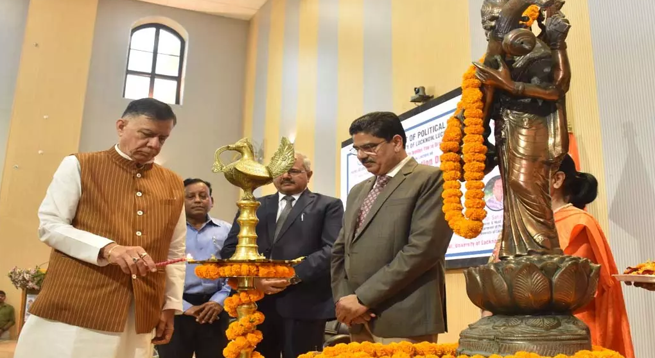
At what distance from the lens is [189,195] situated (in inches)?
137

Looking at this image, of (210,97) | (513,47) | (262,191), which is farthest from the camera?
(210,97)

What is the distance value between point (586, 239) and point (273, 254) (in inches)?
59.1

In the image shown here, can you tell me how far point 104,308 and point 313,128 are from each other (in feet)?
16.6

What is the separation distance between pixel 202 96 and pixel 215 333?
7.27 metres

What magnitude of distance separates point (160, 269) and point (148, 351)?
29cm

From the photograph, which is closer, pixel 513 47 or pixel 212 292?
pixel 513 47

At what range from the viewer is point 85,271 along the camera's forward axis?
1.96 m

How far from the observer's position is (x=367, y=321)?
2085mm

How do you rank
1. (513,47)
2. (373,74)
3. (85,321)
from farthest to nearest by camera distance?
(373,74), (85,321), (513,47)

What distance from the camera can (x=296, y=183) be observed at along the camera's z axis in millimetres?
3064

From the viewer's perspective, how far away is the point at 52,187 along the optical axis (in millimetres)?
2024

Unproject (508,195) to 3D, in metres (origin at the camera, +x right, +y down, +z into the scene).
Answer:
(0.45, 0.04, 1.45)

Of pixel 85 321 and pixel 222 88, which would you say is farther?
pixel 222 88

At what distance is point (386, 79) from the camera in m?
5.42

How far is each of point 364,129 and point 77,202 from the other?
42.5 inches

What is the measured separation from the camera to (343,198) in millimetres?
5817

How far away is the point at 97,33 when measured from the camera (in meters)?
9.30

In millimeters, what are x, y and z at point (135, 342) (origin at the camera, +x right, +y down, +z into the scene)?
(-672, 573, 2048)

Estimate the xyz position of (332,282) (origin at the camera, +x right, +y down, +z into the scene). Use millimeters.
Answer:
(20, 430, 2413)

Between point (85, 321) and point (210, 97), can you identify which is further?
point (210, 97)

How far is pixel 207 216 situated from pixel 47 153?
607 centimetres

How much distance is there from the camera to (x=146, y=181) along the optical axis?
2.17 m
